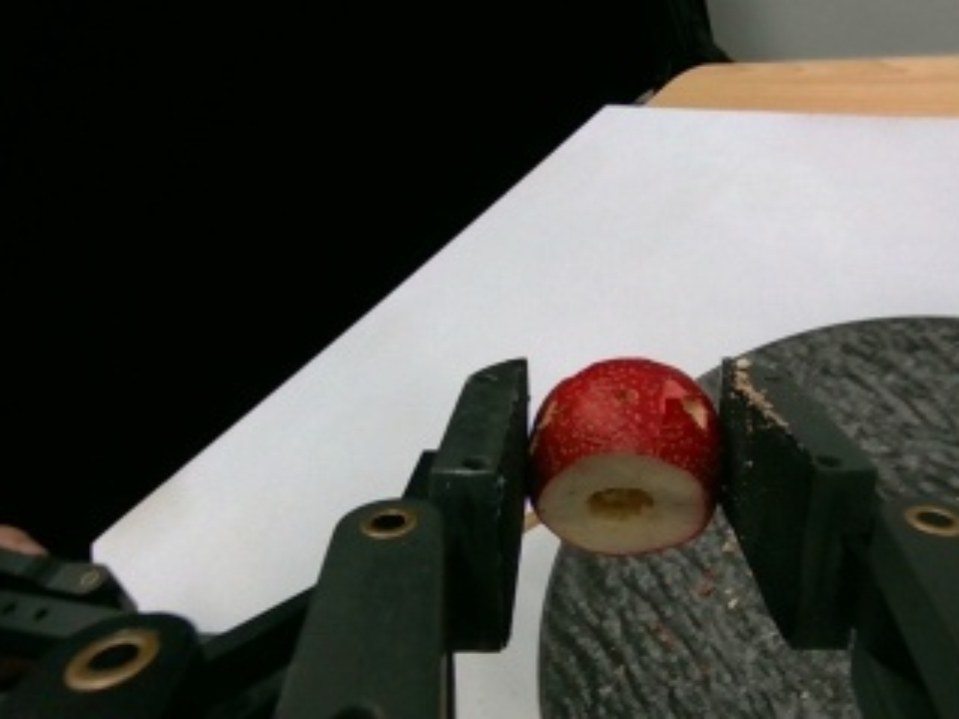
### Any idea how wide the endmost fruit at 627,435 is?
1.1 inches

### Depth estimate for the endmost fruit at 627,435, please.
3.5 inches

